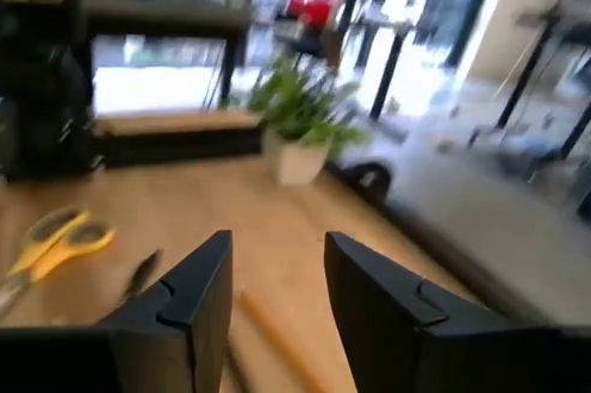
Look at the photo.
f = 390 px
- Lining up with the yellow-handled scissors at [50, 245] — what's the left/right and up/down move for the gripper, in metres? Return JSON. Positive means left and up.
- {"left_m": 0.196, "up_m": -0.128}
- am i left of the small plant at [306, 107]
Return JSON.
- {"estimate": true}
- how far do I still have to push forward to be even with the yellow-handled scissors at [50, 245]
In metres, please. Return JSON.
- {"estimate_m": 0.218}
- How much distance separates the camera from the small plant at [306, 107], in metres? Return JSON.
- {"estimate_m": 0.455}
